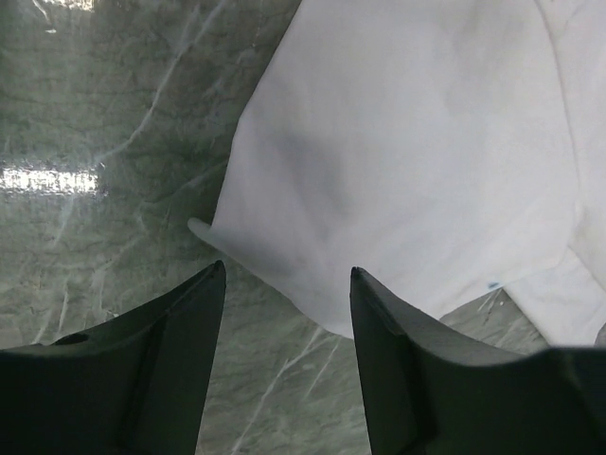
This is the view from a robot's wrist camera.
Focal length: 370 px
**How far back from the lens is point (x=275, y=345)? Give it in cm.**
Looks like 22.0 cm.

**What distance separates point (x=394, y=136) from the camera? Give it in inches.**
Approximately 7.3 in.

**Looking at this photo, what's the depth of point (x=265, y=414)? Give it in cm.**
24.5 cm from the camera.

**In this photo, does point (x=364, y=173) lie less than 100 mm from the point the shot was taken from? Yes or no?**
No.

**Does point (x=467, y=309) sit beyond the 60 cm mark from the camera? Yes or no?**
No.

